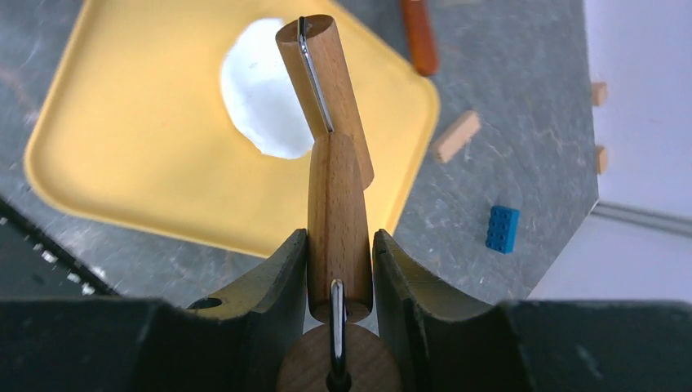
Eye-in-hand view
1. Quick one: depth of the surface at (627, 253)? Give it in cm.
65.8
2. Tell me the distance from the viewpoint to the surface at (581, 37). Give it in cm.
54.7
3. Order the surface at (294, 188) and the surface at (628, 215) by distance to the camera: which is closest?
surface at (294, 188)
